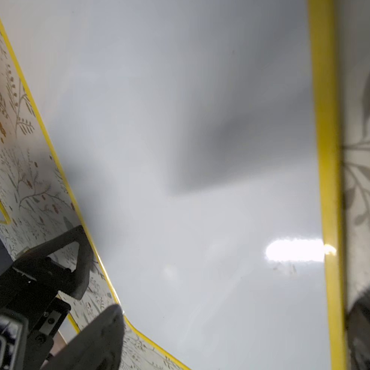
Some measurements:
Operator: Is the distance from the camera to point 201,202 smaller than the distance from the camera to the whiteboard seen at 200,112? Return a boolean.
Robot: False
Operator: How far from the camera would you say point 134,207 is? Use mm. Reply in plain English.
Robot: Measured from the camera, point 134,207 is 170 mm away.
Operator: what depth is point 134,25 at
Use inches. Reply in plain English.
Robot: Measured from the camera, point 134,25 is 4.2 in away.
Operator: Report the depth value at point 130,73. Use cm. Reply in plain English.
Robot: From the lens, point 130,73 is about 12.0 cm away.
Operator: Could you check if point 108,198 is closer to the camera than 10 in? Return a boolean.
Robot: True
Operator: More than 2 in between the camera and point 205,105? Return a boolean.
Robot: True
